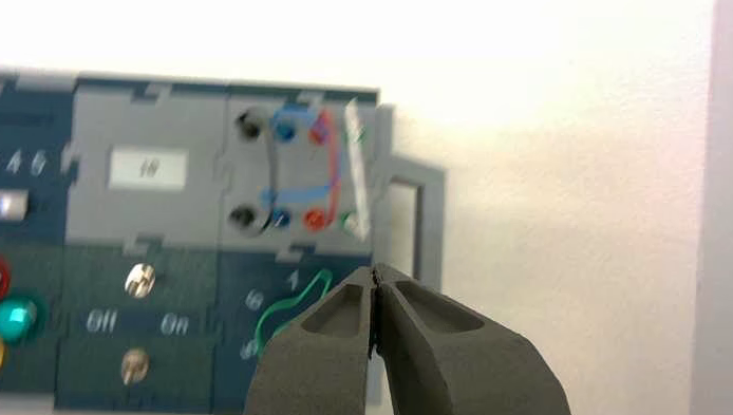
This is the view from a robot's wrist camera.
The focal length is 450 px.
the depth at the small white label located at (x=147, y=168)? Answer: 29 centimeters
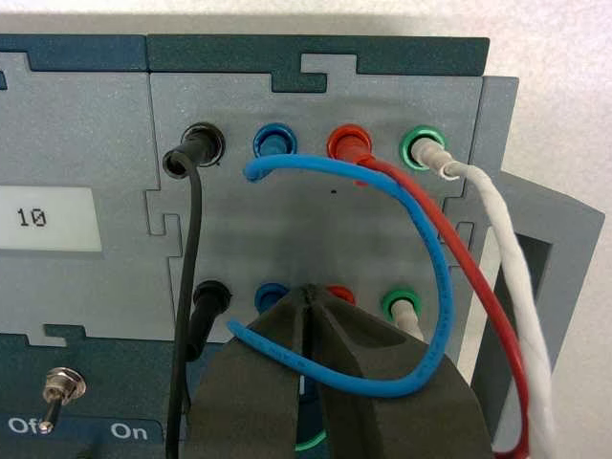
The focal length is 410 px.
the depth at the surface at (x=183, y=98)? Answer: 12 centimeters
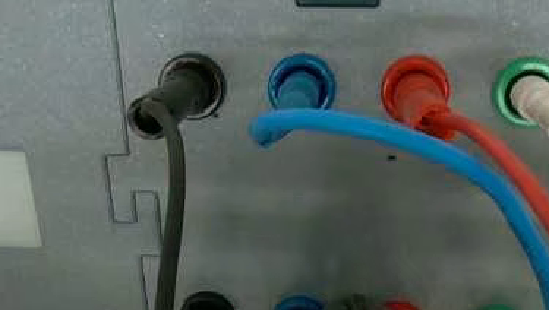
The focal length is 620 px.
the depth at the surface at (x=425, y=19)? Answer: 12 centimeters
